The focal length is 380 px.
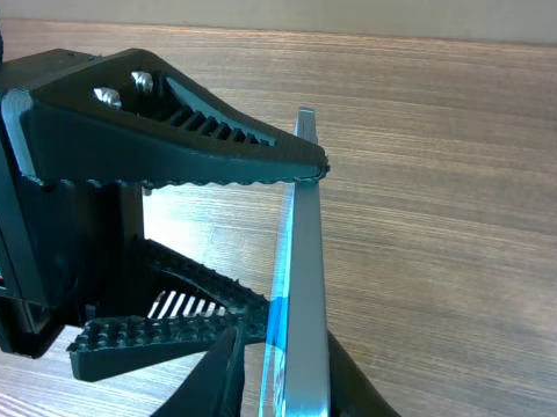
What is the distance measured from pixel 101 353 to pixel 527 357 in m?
0.360

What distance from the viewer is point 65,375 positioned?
39.3 centimetres

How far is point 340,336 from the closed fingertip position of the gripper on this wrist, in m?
0.292

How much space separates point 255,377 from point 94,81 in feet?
1.085

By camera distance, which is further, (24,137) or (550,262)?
(550,262)

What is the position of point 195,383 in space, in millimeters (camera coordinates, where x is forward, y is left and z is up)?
(65, 14, -30)

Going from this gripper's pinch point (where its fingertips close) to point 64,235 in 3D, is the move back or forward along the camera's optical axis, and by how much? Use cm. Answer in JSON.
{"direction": "forward", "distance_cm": 2.5}

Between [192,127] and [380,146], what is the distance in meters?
0.343

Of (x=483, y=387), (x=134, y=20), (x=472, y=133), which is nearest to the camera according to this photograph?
(x=483, y=387)

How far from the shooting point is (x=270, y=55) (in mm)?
501

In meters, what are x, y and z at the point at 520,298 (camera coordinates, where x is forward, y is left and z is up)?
(0.353, -0.229, -0.085)

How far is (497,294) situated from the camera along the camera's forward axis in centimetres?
35.8

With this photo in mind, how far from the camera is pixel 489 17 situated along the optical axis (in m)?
0.429

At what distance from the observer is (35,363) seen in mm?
403

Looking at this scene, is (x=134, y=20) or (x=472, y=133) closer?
(x=472, y=133)

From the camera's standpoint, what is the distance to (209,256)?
415 millimetres

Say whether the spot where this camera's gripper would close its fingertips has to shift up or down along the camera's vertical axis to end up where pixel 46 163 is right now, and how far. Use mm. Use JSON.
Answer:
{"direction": "up", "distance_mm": 46}

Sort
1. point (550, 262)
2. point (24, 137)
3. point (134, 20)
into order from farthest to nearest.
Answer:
point (134, 20), point (550, 262), point (24, 137)

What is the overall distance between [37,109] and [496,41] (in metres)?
0.521

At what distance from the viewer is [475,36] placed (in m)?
0.456

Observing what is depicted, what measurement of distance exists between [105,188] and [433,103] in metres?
0.402

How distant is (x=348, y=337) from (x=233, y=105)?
309 mm

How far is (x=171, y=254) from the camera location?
180 mm

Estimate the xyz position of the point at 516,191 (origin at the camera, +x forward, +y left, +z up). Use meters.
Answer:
(0.389, -0.248, 0.017)

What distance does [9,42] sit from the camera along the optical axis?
593 millimetres

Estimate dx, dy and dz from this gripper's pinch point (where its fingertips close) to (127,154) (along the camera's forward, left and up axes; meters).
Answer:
(0.002, 0.039, 0.048)

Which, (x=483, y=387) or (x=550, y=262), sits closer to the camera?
(x=483, y=387)
